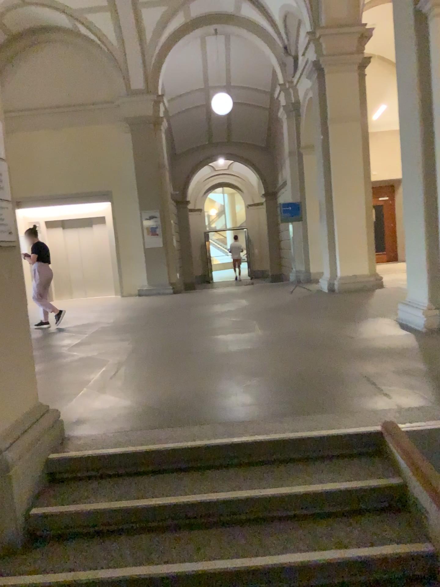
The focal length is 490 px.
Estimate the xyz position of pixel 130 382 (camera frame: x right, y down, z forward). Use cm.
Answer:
(-73, 74, 394)

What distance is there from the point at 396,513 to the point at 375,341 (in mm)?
2550

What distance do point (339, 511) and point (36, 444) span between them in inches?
61.1

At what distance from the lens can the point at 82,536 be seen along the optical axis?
7.60 feet

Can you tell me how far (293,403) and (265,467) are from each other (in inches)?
26.8

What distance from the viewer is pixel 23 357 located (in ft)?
8.65

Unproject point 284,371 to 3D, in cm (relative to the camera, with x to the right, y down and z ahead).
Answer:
(51, 65, 395)

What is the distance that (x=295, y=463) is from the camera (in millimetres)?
2576

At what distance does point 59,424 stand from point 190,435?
780 millimetres

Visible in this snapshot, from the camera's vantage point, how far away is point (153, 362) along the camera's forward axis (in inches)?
180

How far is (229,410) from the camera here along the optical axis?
3129 millimetres

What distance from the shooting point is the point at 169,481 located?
2.49m

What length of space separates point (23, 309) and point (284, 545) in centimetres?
181

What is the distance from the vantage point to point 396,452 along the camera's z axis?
7.56ft

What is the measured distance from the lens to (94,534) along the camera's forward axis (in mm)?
2328

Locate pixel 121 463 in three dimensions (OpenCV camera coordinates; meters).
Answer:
(-0.53, 0.91, 2.60)

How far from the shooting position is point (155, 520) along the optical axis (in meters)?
2.36
